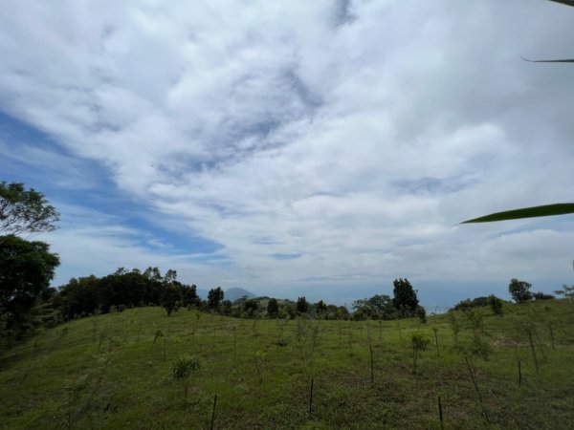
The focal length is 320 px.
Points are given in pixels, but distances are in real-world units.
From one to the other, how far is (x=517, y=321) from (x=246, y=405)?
41.6 feet

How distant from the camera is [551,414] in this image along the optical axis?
9.18 meters

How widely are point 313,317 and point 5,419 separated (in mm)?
16700

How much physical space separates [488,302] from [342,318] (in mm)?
11670

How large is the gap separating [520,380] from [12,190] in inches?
1149

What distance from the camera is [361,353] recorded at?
1494cm

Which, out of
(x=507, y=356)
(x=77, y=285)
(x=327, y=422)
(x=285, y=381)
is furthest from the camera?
(x=77, y=285)

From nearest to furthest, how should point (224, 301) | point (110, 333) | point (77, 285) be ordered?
point (110, 333)
point (224, 301)
point (77, 285)

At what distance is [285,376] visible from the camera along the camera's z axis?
41.1ft

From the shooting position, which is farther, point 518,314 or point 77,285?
point 77,285

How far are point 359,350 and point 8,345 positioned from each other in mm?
28040

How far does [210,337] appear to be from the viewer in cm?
1994

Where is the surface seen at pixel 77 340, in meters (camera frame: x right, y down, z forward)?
(-15.39, 9.22, 23.48)

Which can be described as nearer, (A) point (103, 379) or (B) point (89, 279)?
(A) point (103, 379)

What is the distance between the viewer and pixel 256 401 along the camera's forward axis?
10.5m

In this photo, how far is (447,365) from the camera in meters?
13.0

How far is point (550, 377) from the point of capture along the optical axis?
11.6m

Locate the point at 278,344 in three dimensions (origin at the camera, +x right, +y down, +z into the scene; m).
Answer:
(-0.44, 7.06, 17.47)

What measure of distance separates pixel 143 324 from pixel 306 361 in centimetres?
1848

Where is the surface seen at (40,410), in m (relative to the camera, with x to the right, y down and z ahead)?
(-8.81, 7.00, 11.46)

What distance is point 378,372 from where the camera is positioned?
12477mm

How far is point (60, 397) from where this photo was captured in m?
12.4
